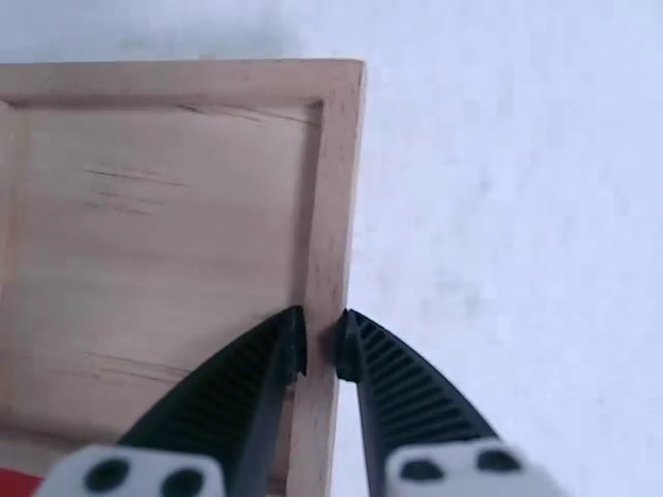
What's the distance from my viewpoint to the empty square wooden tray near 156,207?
Around 5.4 in
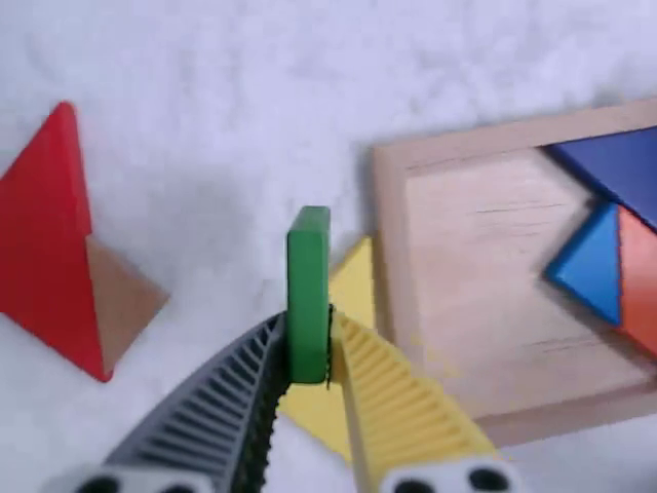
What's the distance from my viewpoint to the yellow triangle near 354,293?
Around 6.5 in
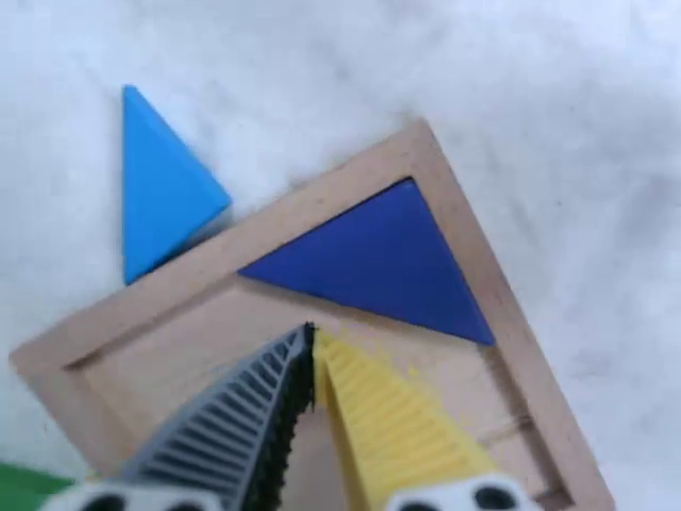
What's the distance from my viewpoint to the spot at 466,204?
Around 4.5 in
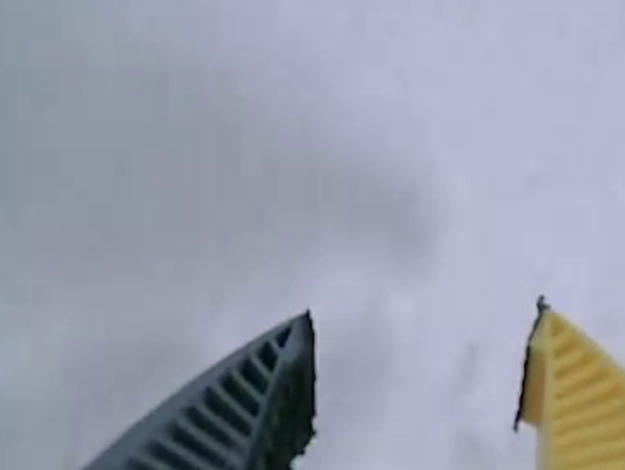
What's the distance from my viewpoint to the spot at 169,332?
Around 6.0 in
